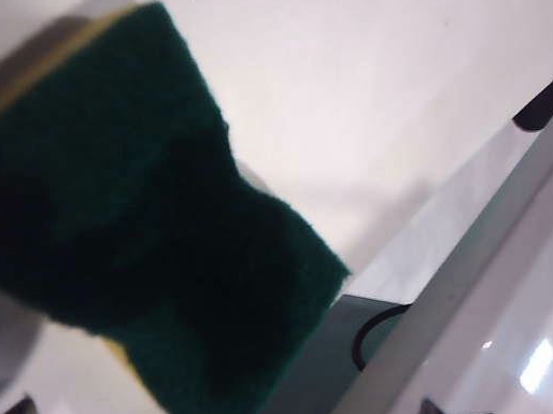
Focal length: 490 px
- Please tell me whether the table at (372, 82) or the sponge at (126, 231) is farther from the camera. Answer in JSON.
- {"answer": "table"}
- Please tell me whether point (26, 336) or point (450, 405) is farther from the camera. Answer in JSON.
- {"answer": "point (450, 405)"}
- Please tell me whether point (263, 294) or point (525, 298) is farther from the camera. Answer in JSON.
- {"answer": "point (525, 298)"}
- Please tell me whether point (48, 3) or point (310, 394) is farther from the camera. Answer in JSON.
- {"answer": "point (310, 394)"}
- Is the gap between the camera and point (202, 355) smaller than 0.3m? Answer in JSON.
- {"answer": true}
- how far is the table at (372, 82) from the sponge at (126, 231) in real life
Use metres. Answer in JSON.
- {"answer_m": 0.132}
